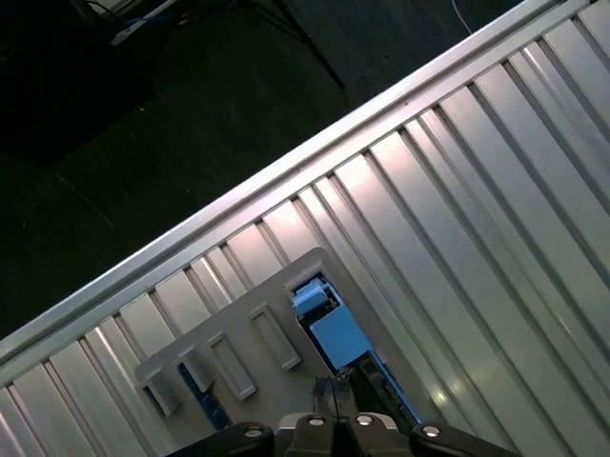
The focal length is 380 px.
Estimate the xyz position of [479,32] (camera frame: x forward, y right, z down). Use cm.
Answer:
(35.3, 16.6, -18.9)

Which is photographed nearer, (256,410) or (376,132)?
(256,410)

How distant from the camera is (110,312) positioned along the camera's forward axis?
34.2 cm

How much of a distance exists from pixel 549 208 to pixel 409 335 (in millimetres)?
174

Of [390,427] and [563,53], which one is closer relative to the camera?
[390,427]

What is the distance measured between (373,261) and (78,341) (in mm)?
281

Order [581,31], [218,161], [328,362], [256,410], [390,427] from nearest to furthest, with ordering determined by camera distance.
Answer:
[390,427], [328,362], [256,410], [581,31], [218,161]

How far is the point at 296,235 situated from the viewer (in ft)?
1.135

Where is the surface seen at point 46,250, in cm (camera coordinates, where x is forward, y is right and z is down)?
(110.7, -76.8, 5.4)

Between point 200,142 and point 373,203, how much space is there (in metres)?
0.881

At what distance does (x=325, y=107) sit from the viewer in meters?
1.100

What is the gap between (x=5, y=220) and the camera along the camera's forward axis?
111.7 cm

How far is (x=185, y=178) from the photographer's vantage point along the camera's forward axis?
3.616 feet

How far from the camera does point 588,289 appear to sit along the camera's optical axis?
337 millimetres

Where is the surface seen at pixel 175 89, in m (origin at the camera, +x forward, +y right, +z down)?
(1.127, -0.388, -0.432)

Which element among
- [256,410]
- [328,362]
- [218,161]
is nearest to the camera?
[328,362]

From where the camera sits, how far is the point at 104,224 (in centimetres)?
110.4

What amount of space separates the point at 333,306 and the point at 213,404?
18.8 centimetres

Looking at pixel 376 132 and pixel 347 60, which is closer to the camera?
pixel 376 132

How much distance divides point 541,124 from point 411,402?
281 mm

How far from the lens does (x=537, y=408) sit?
0.334 metres

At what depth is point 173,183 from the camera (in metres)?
1.103

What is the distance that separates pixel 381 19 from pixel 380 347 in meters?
1.086
